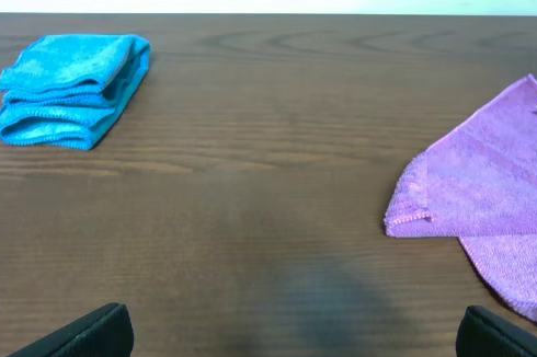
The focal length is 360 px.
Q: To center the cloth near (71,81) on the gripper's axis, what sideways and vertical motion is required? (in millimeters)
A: 193 mm left / 28 mm up.
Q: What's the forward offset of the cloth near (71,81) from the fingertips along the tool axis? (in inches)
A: Roughly 9.8 in.
